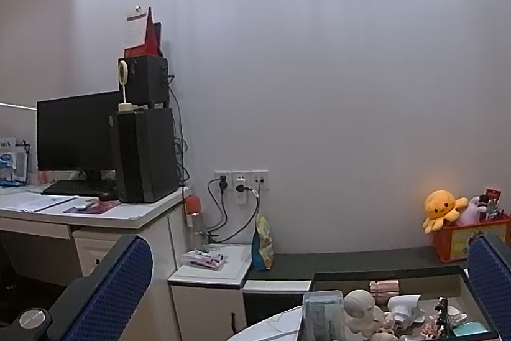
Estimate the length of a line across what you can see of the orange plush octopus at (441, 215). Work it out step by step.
Actual span ≈ 15.6 cm
Edge pixels: (437, 230), (449, 192)
Apparent span = √((449 - 437)² + (230 - 192)²) = 40 px
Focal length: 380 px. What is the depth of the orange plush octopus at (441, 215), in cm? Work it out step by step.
Depth = focal length × actual span / apparent span = 380 × 15.6 / 40 = 148.2 cm
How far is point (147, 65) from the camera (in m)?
1.39
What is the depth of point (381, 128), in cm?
160.6
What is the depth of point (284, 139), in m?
1.63
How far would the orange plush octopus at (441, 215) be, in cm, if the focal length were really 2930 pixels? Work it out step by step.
Depth = focal length × actual span / apparent span = 2930 × 15.6 / 40 = 1142.7 cm
